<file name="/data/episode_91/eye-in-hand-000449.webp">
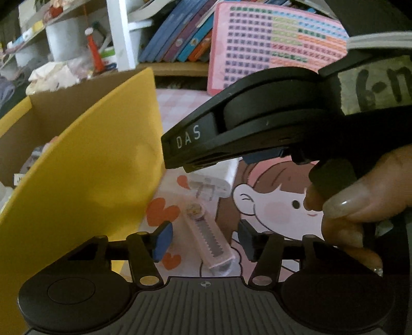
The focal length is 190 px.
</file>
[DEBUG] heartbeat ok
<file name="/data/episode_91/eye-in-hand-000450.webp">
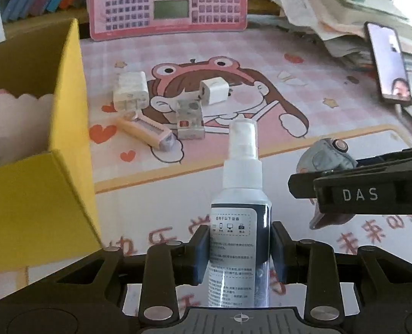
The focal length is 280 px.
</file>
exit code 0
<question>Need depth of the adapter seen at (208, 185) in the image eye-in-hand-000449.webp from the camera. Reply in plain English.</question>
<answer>Around 7.7 inches.</answer>
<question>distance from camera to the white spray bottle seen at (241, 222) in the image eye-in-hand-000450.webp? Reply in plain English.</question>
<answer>Close to 4.9 inches.</answer>
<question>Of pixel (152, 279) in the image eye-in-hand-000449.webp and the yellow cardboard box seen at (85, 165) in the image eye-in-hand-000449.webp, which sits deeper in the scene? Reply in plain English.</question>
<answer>Farther: the yellow cardboard box seen at (85, 165) in the image eye-in-hand-000449.webp</answer>
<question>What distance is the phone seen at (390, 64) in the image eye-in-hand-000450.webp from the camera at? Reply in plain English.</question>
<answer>15.5 inches.</answer>
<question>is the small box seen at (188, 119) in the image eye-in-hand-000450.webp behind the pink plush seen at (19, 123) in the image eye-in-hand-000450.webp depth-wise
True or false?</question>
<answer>true</answer>
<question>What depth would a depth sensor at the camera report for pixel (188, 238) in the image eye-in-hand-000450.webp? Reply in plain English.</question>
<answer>The camera is 9.3 inches from pixel (188, 238) in the image eye-in-hand-000450.webp.</answer>
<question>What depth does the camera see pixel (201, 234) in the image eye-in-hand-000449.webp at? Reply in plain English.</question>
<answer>About 6.4 inches from the camera.</answer>
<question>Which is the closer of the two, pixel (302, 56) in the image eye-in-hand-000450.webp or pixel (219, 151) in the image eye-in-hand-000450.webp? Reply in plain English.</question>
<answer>Pixel (219, 151) in the image eye-in-hand-000450.webp.</answer>
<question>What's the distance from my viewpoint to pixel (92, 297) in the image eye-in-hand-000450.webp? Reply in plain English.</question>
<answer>About 2.6 inches.</answer>
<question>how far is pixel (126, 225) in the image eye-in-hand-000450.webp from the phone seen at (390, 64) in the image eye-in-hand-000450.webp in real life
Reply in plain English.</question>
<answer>They're about 18.8 inches apart.</answer>
